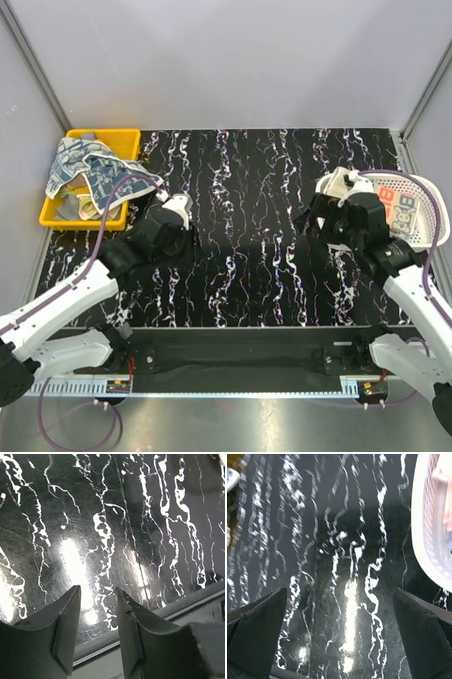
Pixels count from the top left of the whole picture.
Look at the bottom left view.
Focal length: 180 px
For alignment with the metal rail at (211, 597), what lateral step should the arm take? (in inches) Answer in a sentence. The sideways correction needed to align the end effector with the metal rail at (211, 597) is 9.9 in right.
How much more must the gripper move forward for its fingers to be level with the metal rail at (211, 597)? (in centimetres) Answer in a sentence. The axial distance from the jaws to the metal rail at (211, 597) is 13.4 cm.
